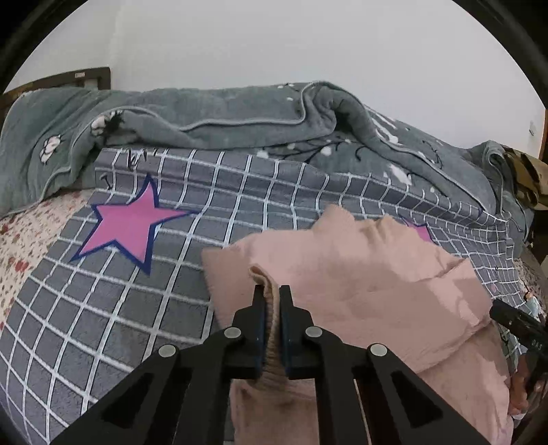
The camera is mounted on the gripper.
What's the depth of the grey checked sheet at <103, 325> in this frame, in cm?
About 12.6cm
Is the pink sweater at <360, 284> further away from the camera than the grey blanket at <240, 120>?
No
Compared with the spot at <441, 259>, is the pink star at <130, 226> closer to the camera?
Yes
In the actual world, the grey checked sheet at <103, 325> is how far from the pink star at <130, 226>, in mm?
About 135mm
